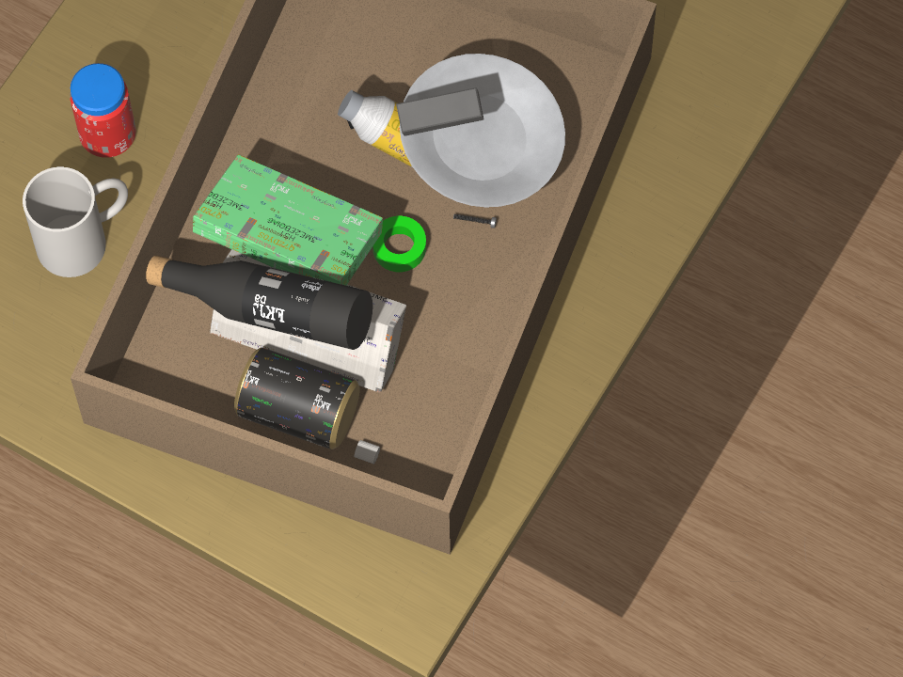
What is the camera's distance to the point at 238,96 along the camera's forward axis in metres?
3.516

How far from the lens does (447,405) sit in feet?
11.134

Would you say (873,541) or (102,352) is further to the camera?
(873,541)

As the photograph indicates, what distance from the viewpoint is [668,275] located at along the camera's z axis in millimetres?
3452

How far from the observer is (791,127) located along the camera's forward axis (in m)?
4.507

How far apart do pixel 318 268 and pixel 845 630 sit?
3.872 feet

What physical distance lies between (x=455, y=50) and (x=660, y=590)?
97.2 centimetres

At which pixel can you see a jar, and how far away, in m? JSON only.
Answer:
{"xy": [102, 110], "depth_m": 3.412}

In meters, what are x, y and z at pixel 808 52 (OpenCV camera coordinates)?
(0.381, -0.306, 3.555)

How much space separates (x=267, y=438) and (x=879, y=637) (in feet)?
4.061

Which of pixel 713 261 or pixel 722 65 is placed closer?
pixel 722 65

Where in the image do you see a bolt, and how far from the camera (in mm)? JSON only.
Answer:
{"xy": [476, 219], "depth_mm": 3468}

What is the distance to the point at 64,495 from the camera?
169.45 inches

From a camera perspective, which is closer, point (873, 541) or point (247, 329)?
point (247, 329)

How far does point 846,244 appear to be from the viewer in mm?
4437

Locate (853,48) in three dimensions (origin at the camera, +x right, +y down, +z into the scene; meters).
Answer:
(0.550, -0.397, 4.554)

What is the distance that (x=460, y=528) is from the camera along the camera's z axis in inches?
131.59

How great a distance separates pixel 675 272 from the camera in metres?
3.454

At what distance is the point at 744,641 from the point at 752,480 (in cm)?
21.9
